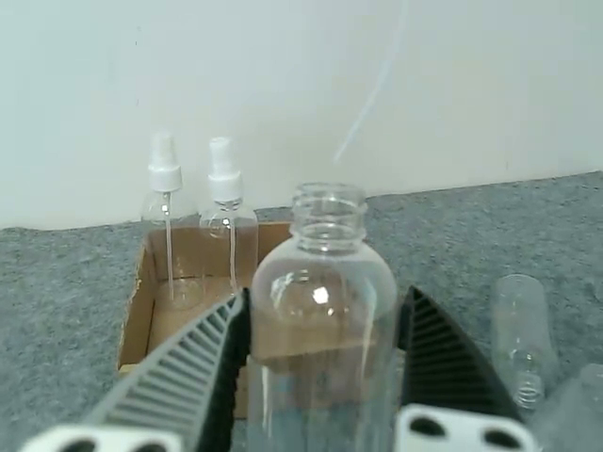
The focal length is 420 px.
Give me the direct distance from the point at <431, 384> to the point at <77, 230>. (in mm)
about 431 millimetres
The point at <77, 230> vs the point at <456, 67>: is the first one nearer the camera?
yes
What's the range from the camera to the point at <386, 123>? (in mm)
about 558 millimetres
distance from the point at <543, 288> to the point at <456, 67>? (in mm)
about 296 millimetres
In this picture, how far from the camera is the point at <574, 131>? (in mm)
about 666 millimetres
